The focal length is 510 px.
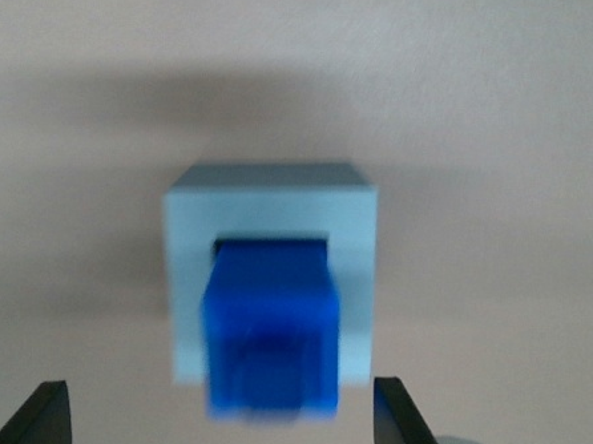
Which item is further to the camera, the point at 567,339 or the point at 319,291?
the point at 567,339

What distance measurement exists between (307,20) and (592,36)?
157mm

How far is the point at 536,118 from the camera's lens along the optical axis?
29.7 cm

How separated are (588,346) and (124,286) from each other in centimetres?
28.9

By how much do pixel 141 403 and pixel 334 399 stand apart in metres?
0.197

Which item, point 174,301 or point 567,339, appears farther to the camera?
point 567,339

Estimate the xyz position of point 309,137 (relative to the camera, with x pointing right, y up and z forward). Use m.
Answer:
(0.007, 0.049, 0.295)

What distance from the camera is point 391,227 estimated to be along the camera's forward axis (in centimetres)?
30.9

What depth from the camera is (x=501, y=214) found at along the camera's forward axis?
1.016ft

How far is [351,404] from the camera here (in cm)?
33.7

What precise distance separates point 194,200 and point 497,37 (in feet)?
0.629

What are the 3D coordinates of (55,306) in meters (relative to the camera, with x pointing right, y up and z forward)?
(-0.152, -0.053, 0.314)

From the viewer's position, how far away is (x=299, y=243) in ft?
0.747

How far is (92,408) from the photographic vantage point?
0.332m

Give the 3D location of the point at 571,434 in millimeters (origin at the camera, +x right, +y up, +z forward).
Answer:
(175, -136, 346)

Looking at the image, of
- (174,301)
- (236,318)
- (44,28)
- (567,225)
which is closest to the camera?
(236,318)

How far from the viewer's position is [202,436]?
0.339 metres

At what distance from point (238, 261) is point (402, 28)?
0.167 meters

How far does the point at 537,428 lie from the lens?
345 mm

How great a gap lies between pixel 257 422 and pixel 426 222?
6.61 inches

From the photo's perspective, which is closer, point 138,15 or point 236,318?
point 236,318

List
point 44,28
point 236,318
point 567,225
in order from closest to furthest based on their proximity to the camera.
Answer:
point 236,318 → point 44,28 → point 567,225

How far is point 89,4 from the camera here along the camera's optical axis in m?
0.273
